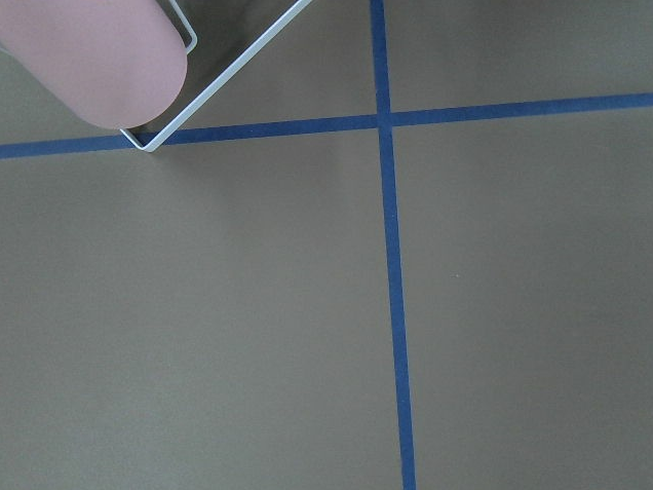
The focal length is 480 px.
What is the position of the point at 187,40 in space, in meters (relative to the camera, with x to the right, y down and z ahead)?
(-0.097, -0.142, 0.333)

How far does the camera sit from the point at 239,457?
0.357 m

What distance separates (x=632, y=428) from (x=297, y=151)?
0.322 meters

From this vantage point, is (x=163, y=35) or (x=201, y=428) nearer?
(x=163, y=35)

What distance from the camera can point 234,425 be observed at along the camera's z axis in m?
0.355

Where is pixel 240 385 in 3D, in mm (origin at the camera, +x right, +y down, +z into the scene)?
(-63, 104, 353)

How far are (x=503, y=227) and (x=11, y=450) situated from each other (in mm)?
403

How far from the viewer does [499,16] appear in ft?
1.094

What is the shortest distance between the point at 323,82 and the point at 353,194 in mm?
81

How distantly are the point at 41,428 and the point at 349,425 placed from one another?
0.231 m

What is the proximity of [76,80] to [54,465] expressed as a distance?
0.951 feet

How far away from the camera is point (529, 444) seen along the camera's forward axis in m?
0.354

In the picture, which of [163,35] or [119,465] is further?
[119,465]

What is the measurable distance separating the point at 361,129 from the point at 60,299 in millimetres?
252

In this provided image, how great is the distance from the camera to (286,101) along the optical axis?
1.112 ft

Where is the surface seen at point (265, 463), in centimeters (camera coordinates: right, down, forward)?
(-4.6, 16.4, 35.7)

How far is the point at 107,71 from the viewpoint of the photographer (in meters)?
0.234

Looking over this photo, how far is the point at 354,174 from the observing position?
1.122 feet

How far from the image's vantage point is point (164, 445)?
35.7cm

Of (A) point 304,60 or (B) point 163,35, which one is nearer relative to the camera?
(B) point 163,35

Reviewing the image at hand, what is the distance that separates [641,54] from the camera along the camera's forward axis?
13.14 inches
